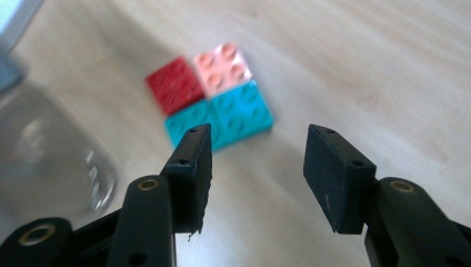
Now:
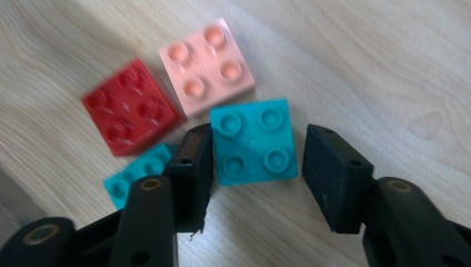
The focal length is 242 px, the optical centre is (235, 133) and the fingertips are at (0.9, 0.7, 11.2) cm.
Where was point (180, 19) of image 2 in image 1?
[208, 37]
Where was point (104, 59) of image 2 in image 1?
[156, 59]
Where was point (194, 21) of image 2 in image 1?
[217, 39]
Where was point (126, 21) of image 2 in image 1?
[172, 37]
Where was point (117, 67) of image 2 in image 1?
[167, 61]
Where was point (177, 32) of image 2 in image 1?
[205, 45]
